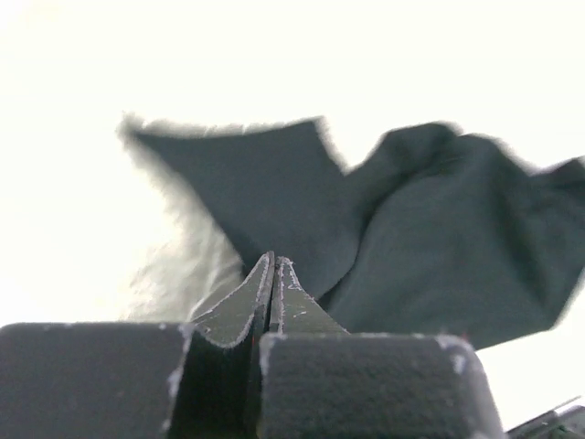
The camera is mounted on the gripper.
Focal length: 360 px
| the surface at (100, 370) → the surface at (55, 287) length (cm) | 25.7 |
| z offset the surface at (148, 219) from the surface at (100, 370) (cm) | 23.9 |
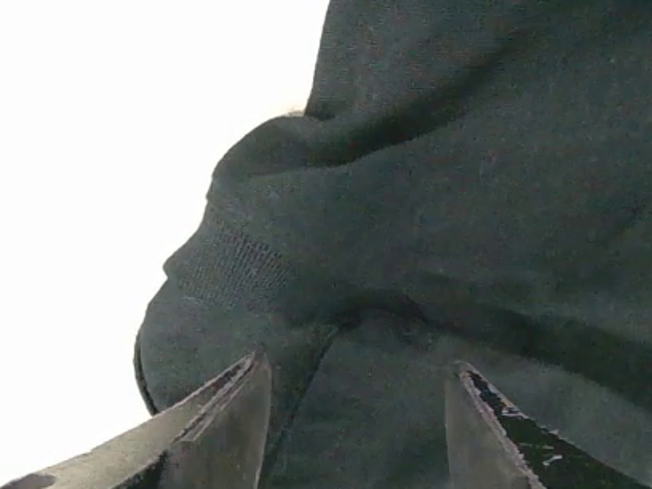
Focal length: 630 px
| the surface at (8, 24) → the surface at (376, 198) length (cm) | 9.5 |
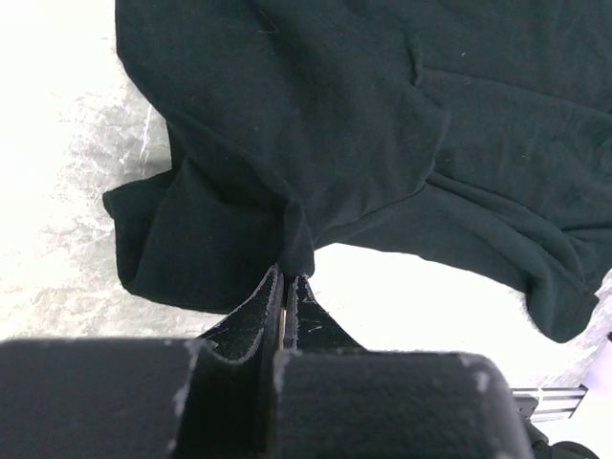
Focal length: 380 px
| the surface at (464, 244) → the surface at (353, 195) length (cm) | 15.9 |
